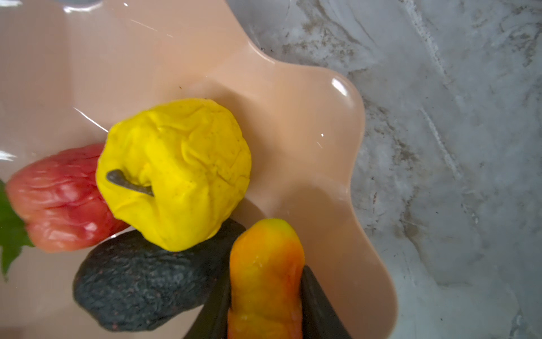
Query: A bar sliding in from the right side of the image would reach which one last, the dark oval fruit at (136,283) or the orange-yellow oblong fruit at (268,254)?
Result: the dark oval fruit
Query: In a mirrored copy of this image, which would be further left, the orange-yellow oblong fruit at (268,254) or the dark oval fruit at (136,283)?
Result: the orange-yellow oblong fruit
